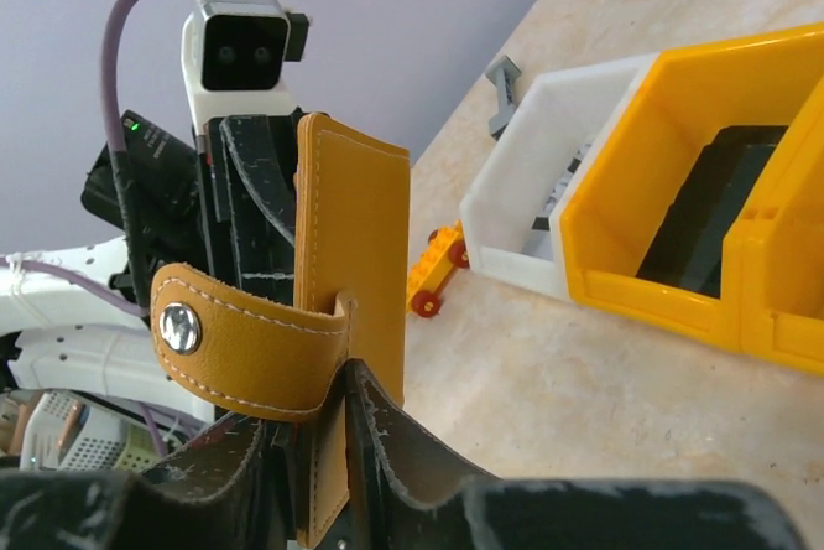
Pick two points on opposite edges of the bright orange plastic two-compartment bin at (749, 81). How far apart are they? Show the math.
Physical size ~ 18.3 cm
Opposite edges: (638, 318), (738, 38)
Apparent size = sqrt((738 - 638)**2 + (318 - 38)**2) = 297 px
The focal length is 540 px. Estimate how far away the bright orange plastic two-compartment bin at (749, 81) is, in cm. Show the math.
Distance = focal length * physical size / apparent size = 540 * 18.3 / 297 = 33.3 cm
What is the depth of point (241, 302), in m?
0.090
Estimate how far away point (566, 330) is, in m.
0.423
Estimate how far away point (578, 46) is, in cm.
59.1
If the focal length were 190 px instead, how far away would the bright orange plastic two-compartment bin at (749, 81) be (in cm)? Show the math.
Distance = focal length * physical size / apparent size = 190 * 18.3 / 297 = 11.7 cm
